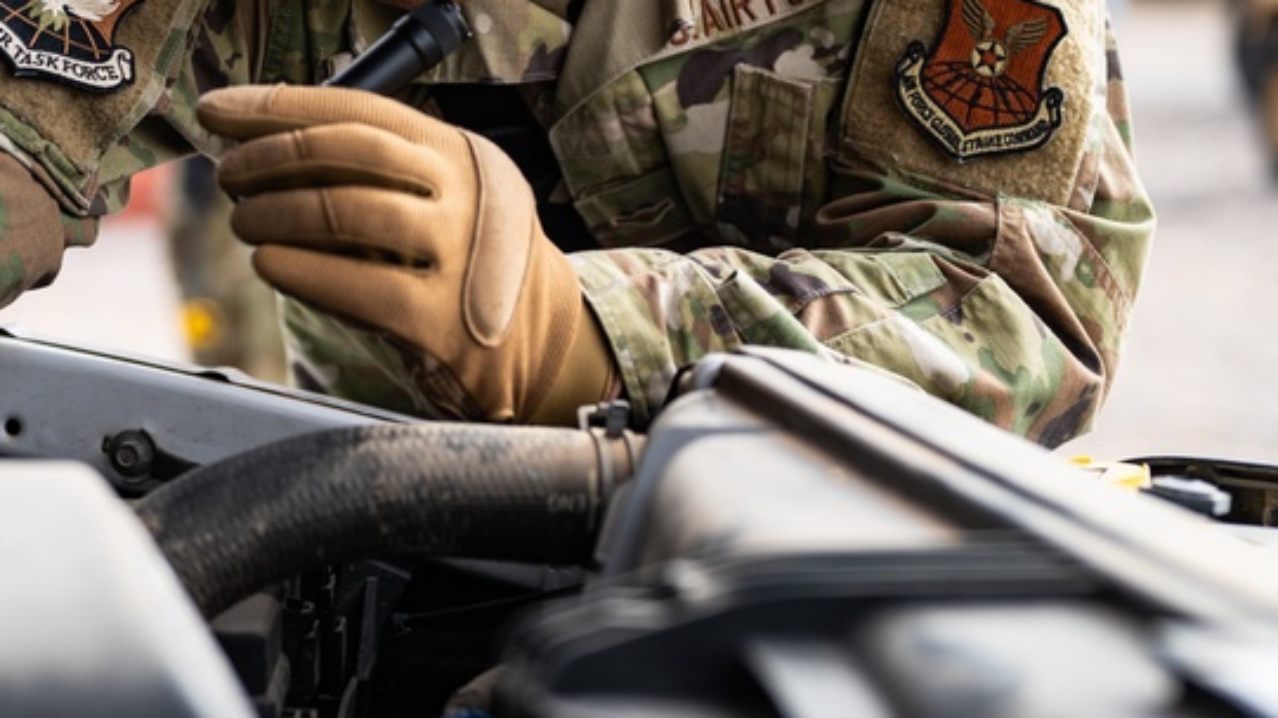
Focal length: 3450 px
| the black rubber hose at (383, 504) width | 0.05 metres |
